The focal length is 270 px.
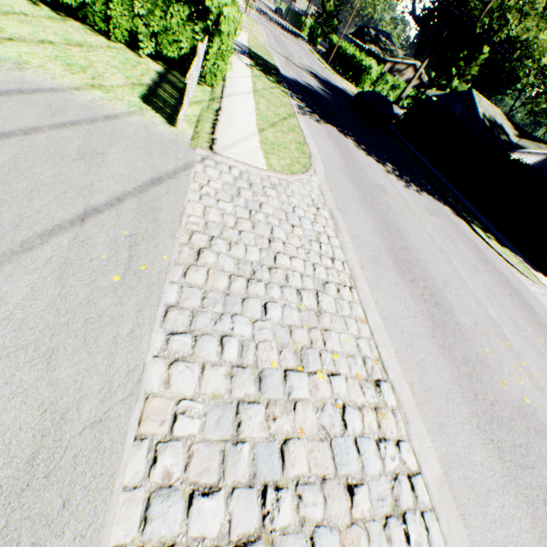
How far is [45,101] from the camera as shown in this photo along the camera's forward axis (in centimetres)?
473

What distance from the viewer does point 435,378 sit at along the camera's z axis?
178 inches

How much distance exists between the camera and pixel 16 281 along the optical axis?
267cm

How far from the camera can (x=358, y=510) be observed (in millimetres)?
2627

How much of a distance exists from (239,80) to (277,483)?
13.1 m

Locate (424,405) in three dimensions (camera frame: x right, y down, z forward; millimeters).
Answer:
(2200, 1926, 3988)

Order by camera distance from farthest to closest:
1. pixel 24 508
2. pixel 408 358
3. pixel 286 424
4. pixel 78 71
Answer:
pixel 78 71 → pixel 408 358 → pixel 286 424 → pixel 24 508

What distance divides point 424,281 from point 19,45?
33.2 feet

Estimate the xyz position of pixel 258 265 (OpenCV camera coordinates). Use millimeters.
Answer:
(-237, -128, 4328)

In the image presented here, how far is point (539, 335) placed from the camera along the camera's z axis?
7785 mm

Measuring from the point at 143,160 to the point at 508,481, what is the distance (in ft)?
24.6

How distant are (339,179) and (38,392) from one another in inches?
344

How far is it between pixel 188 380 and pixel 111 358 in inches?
29.7

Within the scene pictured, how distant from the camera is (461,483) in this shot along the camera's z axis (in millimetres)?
3410

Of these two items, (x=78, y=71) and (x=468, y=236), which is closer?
(x=78, y=71)

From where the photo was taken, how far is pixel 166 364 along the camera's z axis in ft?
9.12

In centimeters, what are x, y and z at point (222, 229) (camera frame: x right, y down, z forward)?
(-85, -73, 455)

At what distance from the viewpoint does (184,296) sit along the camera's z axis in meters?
3.40

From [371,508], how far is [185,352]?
242 centimetres

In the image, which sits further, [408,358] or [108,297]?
[408,358]

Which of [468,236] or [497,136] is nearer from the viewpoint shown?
[468,236]

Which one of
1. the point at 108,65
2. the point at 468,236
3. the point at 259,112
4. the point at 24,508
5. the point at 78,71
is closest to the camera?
the point at 24,508

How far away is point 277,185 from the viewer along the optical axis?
21.2ft
